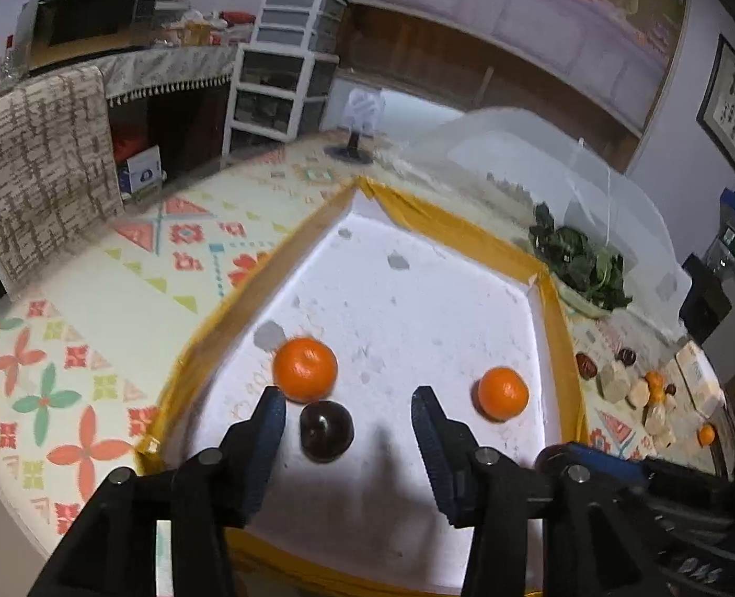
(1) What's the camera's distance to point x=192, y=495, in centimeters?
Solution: 5.6
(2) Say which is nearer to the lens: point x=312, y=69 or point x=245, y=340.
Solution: point x=245, y=340
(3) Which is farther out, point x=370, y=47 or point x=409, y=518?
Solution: point x=370, y=47
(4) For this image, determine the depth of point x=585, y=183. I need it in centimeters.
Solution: 49.7
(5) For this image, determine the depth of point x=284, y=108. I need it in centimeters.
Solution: 120.2
